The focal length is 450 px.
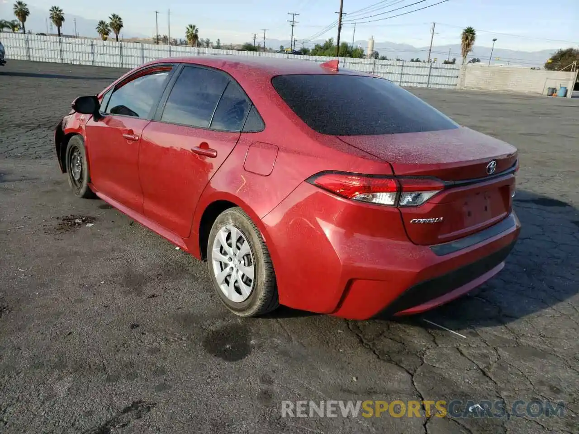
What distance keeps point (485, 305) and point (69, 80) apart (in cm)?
2167

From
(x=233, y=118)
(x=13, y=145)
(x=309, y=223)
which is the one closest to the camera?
(x=309, y=223)

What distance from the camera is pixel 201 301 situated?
10.6ft

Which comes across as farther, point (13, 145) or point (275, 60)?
point (13, 145)

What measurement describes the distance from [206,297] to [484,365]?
188 cm

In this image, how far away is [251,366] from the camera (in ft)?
8.40

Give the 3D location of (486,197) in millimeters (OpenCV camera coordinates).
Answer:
(1159, -116, 2676)

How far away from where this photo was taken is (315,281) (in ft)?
8.15

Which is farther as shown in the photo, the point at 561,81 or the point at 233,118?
the point at 561,81

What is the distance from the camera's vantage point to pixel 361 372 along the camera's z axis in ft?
8.36

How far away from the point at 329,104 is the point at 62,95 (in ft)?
47.4

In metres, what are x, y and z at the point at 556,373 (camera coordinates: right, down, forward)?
(1.53, 0.90, 2.61)

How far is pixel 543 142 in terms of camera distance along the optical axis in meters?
11.0

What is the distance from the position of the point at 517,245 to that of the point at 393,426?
294 centimetres

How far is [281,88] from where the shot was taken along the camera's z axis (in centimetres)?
296

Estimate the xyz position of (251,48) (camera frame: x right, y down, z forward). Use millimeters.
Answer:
(-6271, -27977, 75500)

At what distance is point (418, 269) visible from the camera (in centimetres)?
234

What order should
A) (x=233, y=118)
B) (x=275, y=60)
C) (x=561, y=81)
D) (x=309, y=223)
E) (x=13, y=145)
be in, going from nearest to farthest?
(x=309, y=223)
(x=233, y=118)
(x=275, y=60)
(x=13, y=145)
(x=561, y=81)

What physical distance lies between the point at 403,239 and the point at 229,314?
1356mm

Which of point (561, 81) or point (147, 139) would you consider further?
point (561, 81)

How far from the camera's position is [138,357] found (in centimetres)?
259

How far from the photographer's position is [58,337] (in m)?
2.73

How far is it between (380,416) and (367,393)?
0.16 meters
